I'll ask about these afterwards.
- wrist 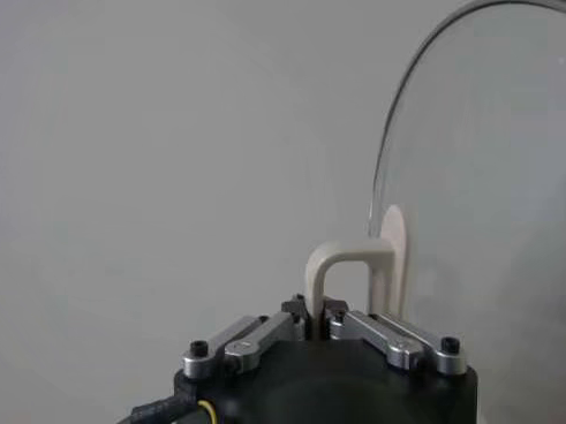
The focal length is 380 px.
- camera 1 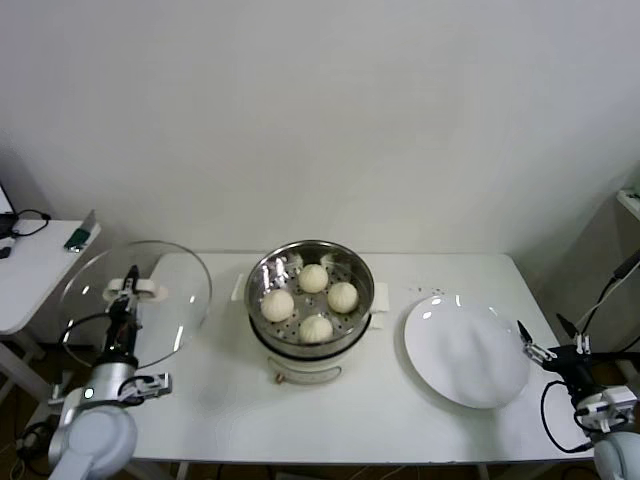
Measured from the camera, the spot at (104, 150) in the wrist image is 61.8 cm away.
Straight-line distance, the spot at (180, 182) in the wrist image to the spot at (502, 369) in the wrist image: 60.7 cm.
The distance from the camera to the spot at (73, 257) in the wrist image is 69.2 cm.
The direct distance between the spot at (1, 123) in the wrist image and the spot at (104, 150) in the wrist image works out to 18.7 cm.
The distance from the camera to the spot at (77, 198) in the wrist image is 65.3 cm.
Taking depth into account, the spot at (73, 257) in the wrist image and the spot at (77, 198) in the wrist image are 11.6 cm apart.
